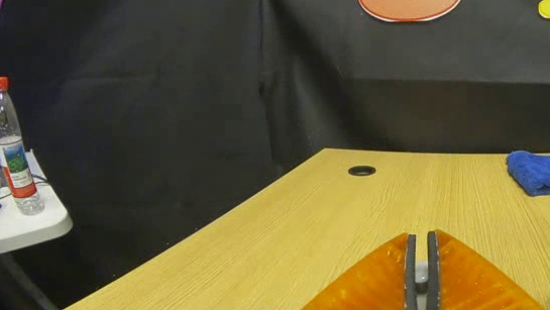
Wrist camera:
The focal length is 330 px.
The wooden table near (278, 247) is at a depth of 38.4cm.
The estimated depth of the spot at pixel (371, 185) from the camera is 54.7cm.
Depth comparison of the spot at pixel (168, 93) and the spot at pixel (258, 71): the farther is the spot at pixel (258, 71).
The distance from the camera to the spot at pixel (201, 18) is 71.6cm.
